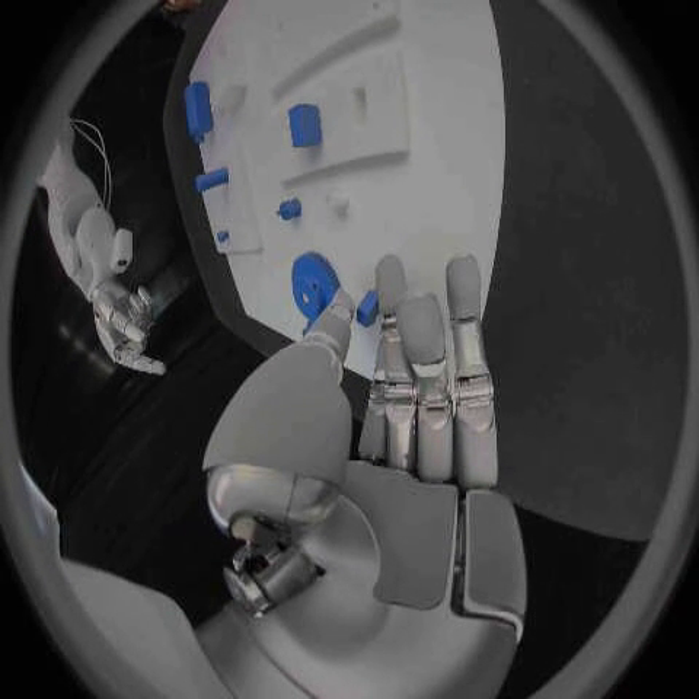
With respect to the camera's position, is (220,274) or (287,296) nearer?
(287,296)

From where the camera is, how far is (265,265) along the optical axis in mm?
244

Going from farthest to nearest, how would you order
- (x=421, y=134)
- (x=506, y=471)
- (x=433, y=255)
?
1. (x=506, y=471)
2. (x=433, y=255)
3. (x=421, y=134)

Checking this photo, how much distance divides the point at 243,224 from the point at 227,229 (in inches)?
1.85

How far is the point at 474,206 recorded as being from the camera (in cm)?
9.6

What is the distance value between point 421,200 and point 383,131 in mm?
43

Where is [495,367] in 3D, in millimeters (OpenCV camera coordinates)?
(122, 11, 144)

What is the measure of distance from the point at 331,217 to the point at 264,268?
14.0 cm

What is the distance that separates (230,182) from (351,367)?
23.8 centimetres

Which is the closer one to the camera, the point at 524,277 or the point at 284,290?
the point at 524,277

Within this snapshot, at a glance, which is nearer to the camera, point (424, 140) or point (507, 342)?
point (424, 140)

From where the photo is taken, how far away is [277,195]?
0.170 metres

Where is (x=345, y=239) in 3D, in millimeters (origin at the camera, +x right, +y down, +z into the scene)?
(-5, -73, 155)

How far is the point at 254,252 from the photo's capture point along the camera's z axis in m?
0.244

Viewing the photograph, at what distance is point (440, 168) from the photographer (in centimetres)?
9.5

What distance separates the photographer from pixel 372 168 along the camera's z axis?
11.5 centimetres

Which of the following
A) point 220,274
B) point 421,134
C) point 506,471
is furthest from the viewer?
point 220,274

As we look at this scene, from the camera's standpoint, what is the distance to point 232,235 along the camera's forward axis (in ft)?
0.770

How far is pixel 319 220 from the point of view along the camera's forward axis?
160mm

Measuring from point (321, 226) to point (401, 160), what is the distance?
84 millimetres

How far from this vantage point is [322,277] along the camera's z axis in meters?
0.173

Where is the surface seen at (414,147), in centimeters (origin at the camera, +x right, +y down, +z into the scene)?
(3.8, -10.1, 9.6)

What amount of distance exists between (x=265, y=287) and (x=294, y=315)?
0.204 ft
